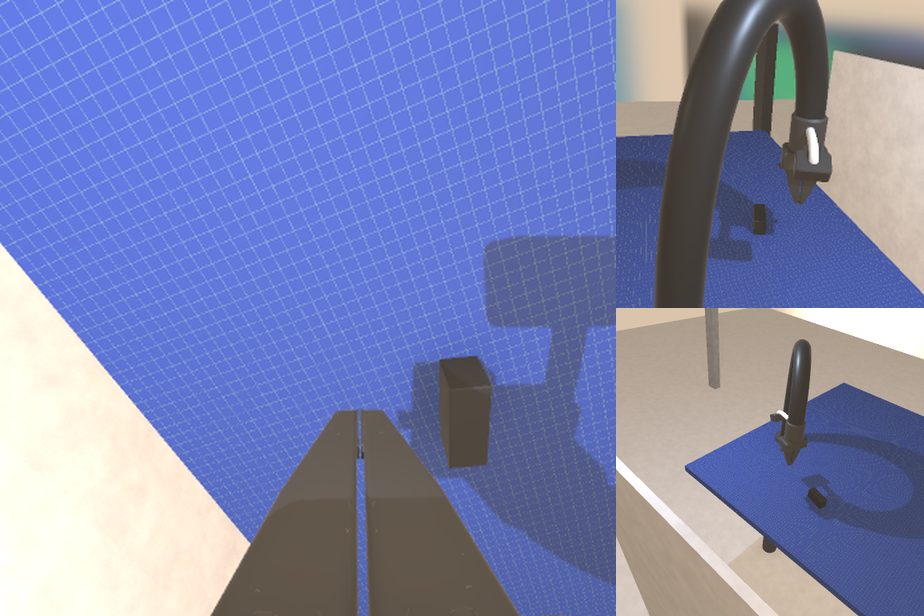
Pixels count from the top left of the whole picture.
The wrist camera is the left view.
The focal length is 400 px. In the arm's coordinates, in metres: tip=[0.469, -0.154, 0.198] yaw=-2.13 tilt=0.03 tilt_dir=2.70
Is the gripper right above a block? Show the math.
Block: at (464, 411)
Where the gripper would land: (356, 283)
Gap right in the picture ≈ 0.067 m
Gap up in the picture ≈ -0.076 m
Picture right, in the arm's axes = (cos(yaw), sin(yaw)) = (cos(-2.13), sin(-2.13)) = (-0.531, -0.848)
Picture up, in the arm's axes = (-sin(yaw), cos(yaw)) = (0.848, -0.531)
Move = gap right × picture right + gap up × picture up = 0.067 × (-0.531, -0.848) + (-0.076) × (0.848, -0.531) = (-0.100, -0.016) m
Goal = tip + move = (0.469, -0.154) + (-0.100, -0.016) = (0.369, -0.170) m
Length of the move = √((-0.100)² + (-0.016)²) = 0.101 m
Lined up (within 0.02 m)? 0.101 ≥ 0.02, so no
